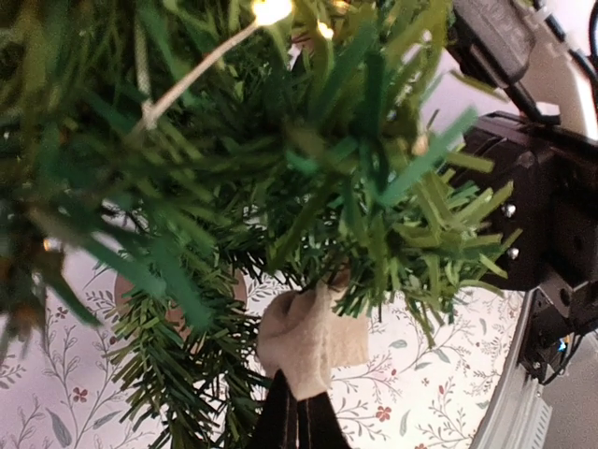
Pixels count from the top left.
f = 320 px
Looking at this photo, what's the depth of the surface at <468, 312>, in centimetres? Roughly 39.4 centimetres.
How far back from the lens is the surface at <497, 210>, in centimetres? Maybe 10.9 centimetres.
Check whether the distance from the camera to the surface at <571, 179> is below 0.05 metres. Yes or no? no
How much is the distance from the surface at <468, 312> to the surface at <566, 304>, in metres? Around 0.344 metres.
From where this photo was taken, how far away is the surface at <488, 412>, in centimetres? It's about 29.9 centimetres away.
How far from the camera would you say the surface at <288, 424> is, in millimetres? The camera is 66 millimetres from the surface at <288, 424>.
